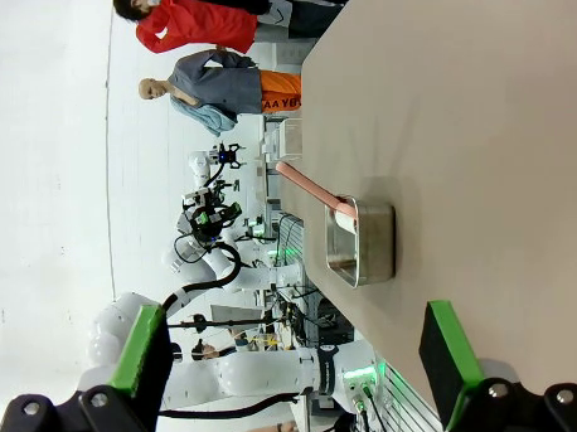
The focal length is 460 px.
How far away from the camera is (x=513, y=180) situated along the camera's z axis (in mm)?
344

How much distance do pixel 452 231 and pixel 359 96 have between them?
365mm

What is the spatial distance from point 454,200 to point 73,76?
4.48 metres

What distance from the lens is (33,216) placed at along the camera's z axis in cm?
404.8

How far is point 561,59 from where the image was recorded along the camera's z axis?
271 millimetres

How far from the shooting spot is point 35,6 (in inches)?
153.10

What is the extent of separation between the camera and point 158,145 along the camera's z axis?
4269 mm

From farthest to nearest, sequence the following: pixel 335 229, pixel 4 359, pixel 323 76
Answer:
pixel 4 359 → pixel 323 76 → pixel 335 229

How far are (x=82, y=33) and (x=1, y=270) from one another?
2.52 meters

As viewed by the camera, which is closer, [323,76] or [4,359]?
[323,76]

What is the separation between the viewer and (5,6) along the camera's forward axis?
380.8 centimetres

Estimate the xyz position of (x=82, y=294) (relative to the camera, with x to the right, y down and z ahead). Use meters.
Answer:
(-2.056, 0.793, 4.206)

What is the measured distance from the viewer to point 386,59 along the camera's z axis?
0.61 metres

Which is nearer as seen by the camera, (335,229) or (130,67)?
(335,229)

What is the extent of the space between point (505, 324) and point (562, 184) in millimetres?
137

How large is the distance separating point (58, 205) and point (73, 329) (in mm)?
1248

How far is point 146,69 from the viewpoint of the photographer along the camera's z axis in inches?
164.77

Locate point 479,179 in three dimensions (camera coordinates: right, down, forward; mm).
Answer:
(177, -33, 397)

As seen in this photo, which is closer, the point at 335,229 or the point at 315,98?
the point at 335,229

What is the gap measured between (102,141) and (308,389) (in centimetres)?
376.0

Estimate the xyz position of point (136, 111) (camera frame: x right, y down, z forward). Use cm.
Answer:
(-148.3, -100.4, 419.6)

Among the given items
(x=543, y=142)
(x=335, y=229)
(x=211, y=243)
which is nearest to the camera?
(x=543, y=142)

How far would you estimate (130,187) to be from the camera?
424.7 centimetres
